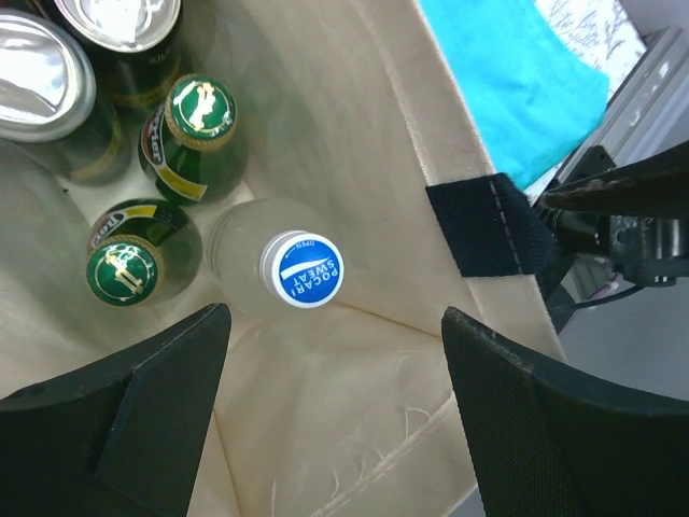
With respect to the gripper tips, the lateral displacement of the blue cap at pixel column 305, row 269 is 11 millimetres to the left.
The blue cap at pixel column 305, row 269 lies ahead of the gripper tips, along the gripper axis, by 20 millimetres.
